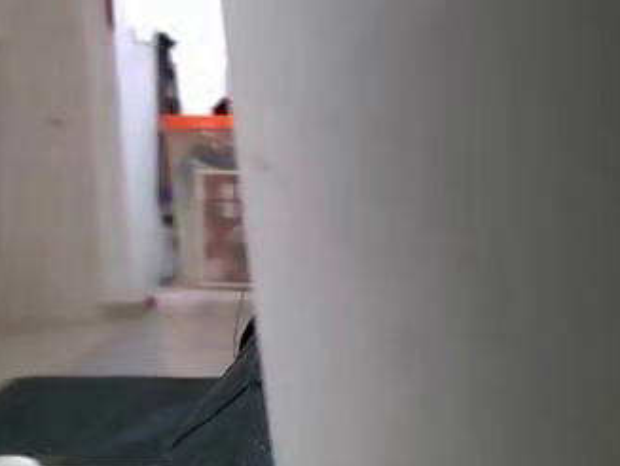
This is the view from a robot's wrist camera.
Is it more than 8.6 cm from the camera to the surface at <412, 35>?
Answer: No
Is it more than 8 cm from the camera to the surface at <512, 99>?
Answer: No
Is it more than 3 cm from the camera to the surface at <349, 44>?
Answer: Yes
